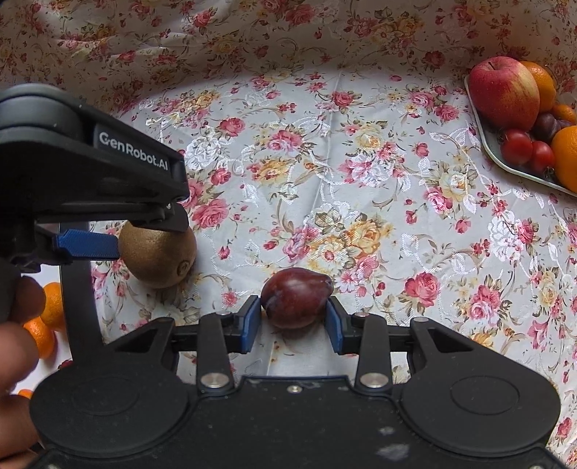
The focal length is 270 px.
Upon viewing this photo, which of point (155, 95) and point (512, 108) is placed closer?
point (512, 108)

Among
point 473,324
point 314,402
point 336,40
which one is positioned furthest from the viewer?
point 336,40

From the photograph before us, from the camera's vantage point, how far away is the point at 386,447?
0.117 feet

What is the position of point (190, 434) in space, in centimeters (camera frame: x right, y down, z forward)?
(-1.9, 3.8, 3.9)

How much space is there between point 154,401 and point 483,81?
0.284m

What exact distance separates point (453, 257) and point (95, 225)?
30.0 centimetres

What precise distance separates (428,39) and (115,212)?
1.024ft

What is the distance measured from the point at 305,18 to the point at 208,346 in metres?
0.286

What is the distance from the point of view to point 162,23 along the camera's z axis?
0.216 m

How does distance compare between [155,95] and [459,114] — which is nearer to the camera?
[459,114]

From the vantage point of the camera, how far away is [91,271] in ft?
0.628

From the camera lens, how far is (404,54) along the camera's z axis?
0.746ft

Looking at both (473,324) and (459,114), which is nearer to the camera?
(473,324)

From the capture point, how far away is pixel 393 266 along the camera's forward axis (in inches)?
6.53

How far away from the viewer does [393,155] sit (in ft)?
0.648

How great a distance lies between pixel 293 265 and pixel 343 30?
0.238m

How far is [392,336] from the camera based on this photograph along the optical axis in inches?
3.32

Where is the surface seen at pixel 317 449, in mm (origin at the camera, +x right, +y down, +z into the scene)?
(5, 38, 37)

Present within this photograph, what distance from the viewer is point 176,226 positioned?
13.9cm

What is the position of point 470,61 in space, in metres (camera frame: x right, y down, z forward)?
(0.204, -0.198, 0.208)

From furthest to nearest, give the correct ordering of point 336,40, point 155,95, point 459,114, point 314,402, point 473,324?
point 155,95
point 336,40
point 459,114
point 473,324
point 314,402

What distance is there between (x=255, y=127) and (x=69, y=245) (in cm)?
17.4

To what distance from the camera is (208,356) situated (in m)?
0.065
